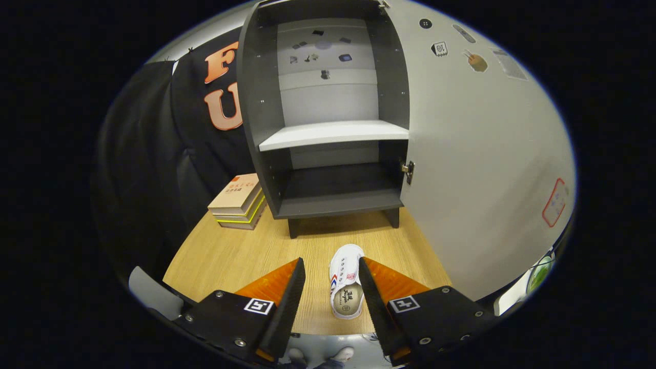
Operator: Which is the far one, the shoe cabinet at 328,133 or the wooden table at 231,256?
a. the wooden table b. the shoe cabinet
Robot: a
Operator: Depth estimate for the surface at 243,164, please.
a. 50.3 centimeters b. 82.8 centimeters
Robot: b
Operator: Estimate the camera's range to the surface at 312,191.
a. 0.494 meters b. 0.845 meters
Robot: a
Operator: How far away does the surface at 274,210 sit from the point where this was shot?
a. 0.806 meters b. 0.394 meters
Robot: b
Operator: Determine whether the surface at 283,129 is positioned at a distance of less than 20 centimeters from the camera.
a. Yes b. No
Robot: b
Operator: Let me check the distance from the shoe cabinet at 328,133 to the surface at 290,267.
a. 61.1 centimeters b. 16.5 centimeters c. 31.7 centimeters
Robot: c
